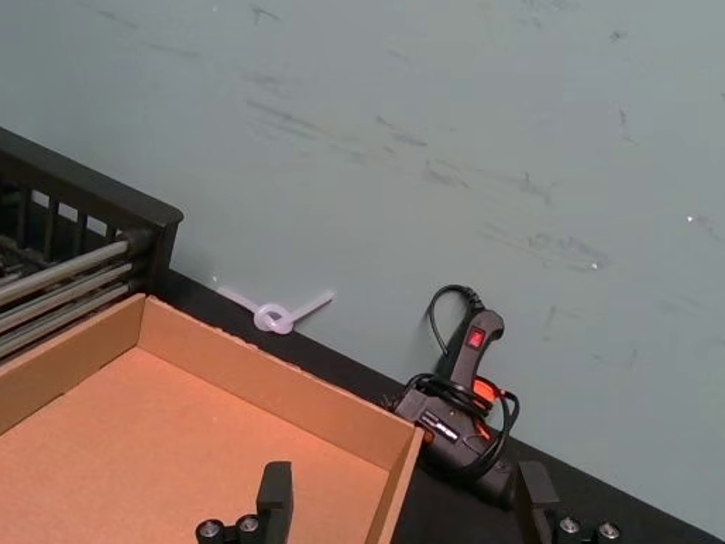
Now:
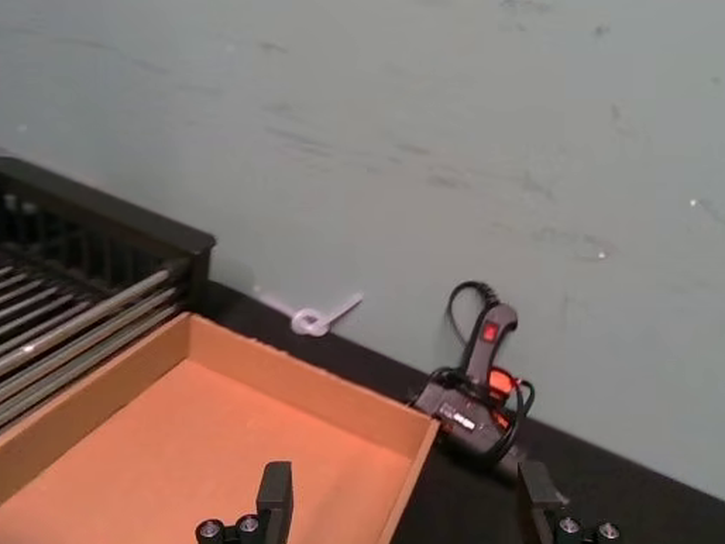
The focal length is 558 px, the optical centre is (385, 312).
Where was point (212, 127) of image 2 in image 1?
[183, 95]
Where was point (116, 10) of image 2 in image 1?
out of view
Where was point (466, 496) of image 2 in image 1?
[446, 512]
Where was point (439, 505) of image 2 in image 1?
[419, 520]
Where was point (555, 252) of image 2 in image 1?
[547, 260]
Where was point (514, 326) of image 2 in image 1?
[499, 333]
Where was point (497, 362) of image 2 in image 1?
[480, 372]
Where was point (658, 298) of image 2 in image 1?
[646, 313]
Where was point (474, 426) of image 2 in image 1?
[457, 437]
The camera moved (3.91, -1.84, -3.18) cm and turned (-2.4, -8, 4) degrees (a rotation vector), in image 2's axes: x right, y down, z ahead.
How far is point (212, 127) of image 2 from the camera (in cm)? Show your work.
In image 1: (183, 95)
Lens distortion: small
Corrected for the turn = (183, 95) rotated by (2.4, 8, -4) degrees = (250, 89)
Shift in x = 250 - 212 = 38 px
Pixels from centre = 250 - 385 = -135 px
Depth = (focal length · move right - pixels from centre · move ahead) / shift = (558 · 3.91 - (-135) · (-3.18)) / 38 = (2181.78 - 429.3) / 38 = 1752.48 / 38 = 46.1 cm
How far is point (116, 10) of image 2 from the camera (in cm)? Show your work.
In image 1: out of view, so can't triangulate
Estimated depth ≈ 45.2 cm
